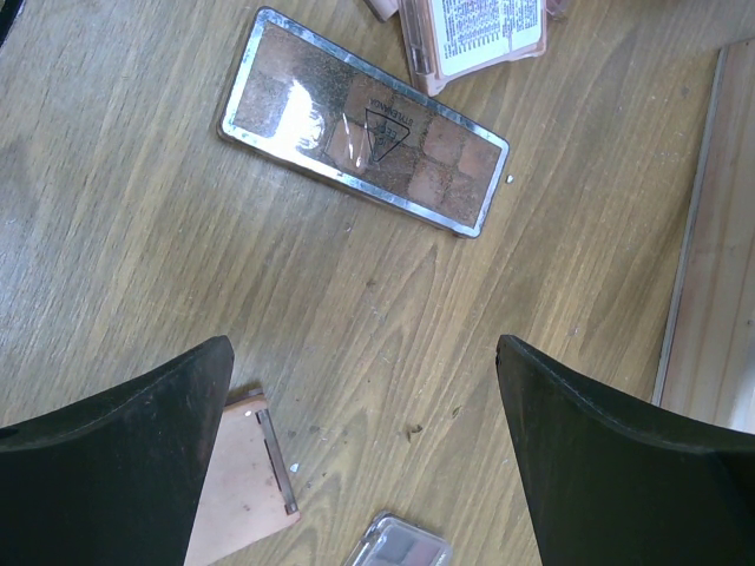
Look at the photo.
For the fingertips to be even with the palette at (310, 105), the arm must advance 9.6 centimeters.
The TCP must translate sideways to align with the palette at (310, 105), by 2.2 centimeters to the left.
